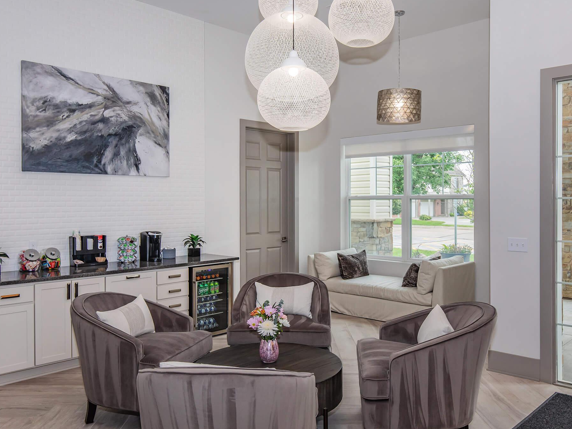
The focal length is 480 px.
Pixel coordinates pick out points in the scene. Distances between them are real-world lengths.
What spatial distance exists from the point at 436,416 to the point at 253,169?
4.18 meters

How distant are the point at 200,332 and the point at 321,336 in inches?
35.7

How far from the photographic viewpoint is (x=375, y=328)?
207 inches

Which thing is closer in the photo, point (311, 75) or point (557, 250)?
point (311, 75)

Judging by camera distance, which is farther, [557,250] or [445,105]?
[445,105]

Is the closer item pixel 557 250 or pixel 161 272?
pixel 557 250

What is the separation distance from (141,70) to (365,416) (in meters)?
4.01

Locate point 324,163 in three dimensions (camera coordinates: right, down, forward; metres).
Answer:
(0.56, -0.74, 6.98)

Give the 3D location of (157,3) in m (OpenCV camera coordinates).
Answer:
(-1.35, -2.22, 5.03)

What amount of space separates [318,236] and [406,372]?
444cm

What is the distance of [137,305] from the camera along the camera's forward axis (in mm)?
3510

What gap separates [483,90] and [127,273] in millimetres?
4296

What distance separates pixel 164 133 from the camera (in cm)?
513

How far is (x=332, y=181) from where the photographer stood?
22.6 ft

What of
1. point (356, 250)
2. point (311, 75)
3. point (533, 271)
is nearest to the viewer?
point (311, 75)

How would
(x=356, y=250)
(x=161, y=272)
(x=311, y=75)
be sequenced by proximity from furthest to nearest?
1. (x=356, y=250)
2. (x=161, y=272)
3. (x=311, y=75)

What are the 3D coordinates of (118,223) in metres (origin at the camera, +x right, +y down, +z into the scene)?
(-1.68, 0.09, 4.81)

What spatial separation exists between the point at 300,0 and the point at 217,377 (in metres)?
2.05

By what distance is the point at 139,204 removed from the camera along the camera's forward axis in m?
4.97

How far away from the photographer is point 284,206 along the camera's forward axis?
6718 mm

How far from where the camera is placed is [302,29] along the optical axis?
106 inches

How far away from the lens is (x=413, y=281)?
544 cm

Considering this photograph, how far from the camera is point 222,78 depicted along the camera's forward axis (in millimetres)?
5755
